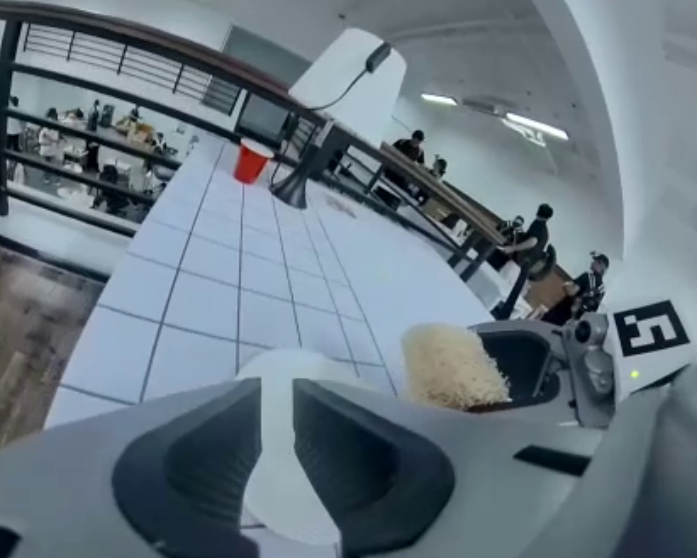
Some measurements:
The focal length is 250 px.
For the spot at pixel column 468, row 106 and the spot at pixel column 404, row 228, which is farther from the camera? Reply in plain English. As for the spot at pixel column 468, row 106 and the spot at pixel column 404, row 228, the farther away is the spot at pixel column 468, row 106.
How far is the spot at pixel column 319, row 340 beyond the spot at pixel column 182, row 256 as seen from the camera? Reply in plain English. Depth-wise, the spot at pixel column 319, row 340 exceeds the spot at pixel column 182, row 256 by 0.049 metres.
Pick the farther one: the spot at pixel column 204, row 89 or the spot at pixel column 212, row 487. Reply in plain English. Between the spot at pixel column 204, row 89 and the spot at pixel column 212, row 487, the object deeper in the scene is the spot at pixel column 204, row 89.
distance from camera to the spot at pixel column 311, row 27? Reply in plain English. The camera sees the spot at pixel column 311, row 27 at a depth of 3.647 metres.
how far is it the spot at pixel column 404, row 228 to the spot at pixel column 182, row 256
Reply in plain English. The 3D distance between the spot at pixel column 404, row 228 and the spot at pixel column 182, row 256 comes to 0.996 metres.
